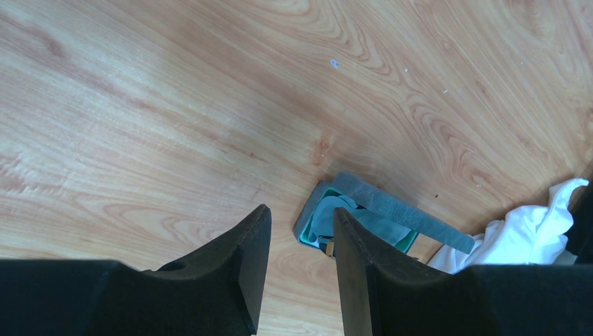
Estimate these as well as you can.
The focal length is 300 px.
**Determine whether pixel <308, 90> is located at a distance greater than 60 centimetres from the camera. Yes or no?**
No

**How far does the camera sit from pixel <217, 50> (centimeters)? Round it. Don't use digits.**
Twenty-two centimetres

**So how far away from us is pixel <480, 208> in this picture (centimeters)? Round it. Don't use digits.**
Forty-four centimetres

